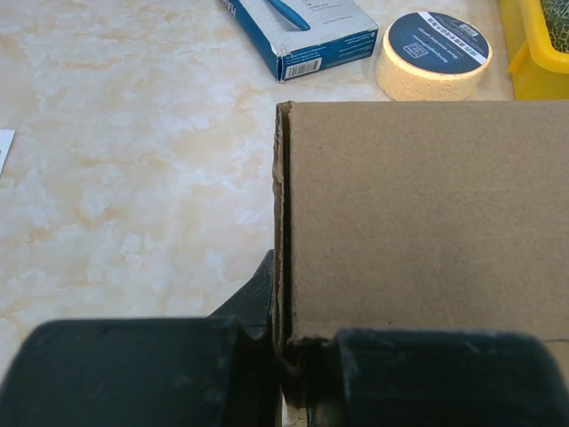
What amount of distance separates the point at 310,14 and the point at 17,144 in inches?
11.97

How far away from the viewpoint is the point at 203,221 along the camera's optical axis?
10.68 inches

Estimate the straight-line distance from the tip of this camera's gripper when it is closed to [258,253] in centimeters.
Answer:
11.4

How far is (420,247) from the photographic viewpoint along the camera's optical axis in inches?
2.79

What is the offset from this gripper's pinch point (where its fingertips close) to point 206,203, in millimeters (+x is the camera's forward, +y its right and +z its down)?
(131, -67, -28)

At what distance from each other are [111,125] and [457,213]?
1.071 feet

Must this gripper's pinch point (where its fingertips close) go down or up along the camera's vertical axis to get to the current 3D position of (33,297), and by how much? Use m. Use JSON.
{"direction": "down", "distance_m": 0.039}

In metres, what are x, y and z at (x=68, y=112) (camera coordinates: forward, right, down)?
(0.326, -0.210, -0.096)

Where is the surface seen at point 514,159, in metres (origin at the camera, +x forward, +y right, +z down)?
(0.081, 0.053, -0.013)

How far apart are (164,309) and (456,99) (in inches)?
12.43

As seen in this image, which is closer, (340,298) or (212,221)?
(340,298)

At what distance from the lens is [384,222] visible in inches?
2.90

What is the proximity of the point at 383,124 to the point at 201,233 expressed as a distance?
205 millimetres

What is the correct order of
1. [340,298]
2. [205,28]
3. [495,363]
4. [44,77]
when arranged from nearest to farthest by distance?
[495,363] → [340,298] → [44,77] → [205,28]

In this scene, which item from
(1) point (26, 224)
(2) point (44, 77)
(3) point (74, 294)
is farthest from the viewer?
(2) point (44, 77)

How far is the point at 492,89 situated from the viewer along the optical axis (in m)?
0.355

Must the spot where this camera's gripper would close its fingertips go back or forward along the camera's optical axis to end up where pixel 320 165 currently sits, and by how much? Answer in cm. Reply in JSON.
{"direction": "back", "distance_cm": 6.9}

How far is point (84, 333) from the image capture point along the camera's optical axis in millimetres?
34

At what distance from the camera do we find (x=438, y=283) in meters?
0.067

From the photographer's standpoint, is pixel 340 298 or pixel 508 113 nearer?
pixel 340 298

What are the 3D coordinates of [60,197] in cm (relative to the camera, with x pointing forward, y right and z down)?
(28.0, -18.6, -1.4)

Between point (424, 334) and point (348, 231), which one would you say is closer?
point (424, 334)

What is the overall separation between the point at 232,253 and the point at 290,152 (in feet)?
0.610

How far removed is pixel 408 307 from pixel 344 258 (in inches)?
0.59

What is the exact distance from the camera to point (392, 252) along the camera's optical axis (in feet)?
0.231

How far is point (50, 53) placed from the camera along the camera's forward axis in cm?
36.8

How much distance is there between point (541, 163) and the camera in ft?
0.265
